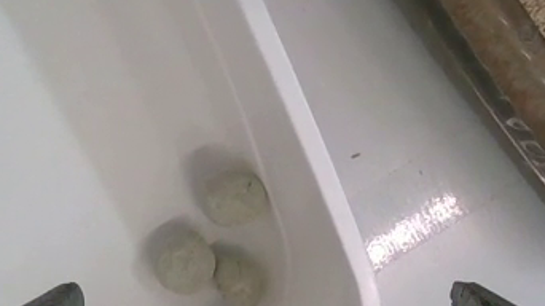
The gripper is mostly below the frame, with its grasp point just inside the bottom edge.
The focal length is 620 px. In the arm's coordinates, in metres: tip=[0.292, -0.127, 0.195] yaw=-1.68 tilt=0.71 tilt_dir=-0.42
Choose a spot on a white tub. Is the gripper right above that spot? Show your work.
White tub: at (21, 40)
Going straight down, the gripper lands at: (183, 189)
Error right in the picture ≈ -0.072 m
Error up in the picture ≈ 0.073 m
Picture right, in the arm's axes = (cos(yaw), sin(yaw)) = (cos(-1.68), sin(-1.68)) = (-0.109, -0.994)
Picture up, in the arm's axes = (-sin(yaw), cos(yaw)) = (0.994, -0.109)
Move = error right × picture right + error up × picture up = -0.072 × (-0.109, -0.994) + 0.073 × (0.994, -0.109) = (0.080, 0.064) m
Target = tip + move = (0.292, -0.127) + (0.080, 0.064) = (0.372, -0.063) m
Distance to move = √(0.080² + 0.064²) = 0.102 m
Lined up (within 0.02 m)? 0.102 ≥ 0.02, so no
